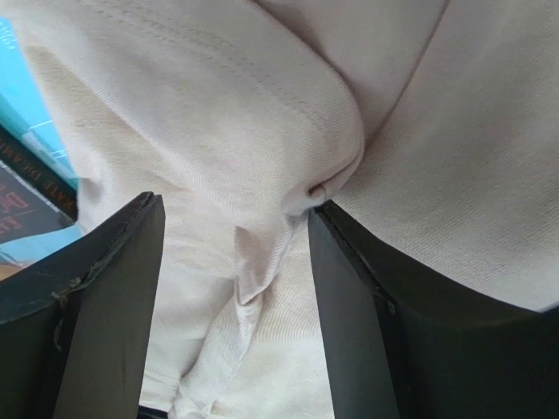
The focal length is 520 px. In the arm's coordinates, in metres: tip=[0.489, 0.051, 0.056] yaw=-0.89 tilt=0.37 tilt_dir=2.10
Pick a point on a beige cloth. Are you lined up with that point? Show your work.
Beige cloth: pixel (476, 11)
Going straight down, the gripper lands at: (241, 184)
Error right in the picture: about 0.047 m
Error up in the picture: about 0.060 m
Picture right, in the arm's axes = (cos(yaw), sin(yaw)) = (cos(-0.89), sin(-0.89)) = (0.629, -0.777)
Picture up, in the arm's axes = (-sin(yaw), cos(yaw)) = (0.777, 0.629)
Move = error right * picture right + error up * picture up = 0.047 * (0.629, -0.777) + 0.060 * (0.777, 0.629) = (0.076, 0.001) m
New position = tip + move = (0.489, 0.051) + (0.076, 0.001) = (0.565, 0.052) m
Distance to move = sqrt(0.076^2 + 0.001^2) = 0.076 m
Lined up (within 0.02 m)? 0.076 >= 0.02, so no
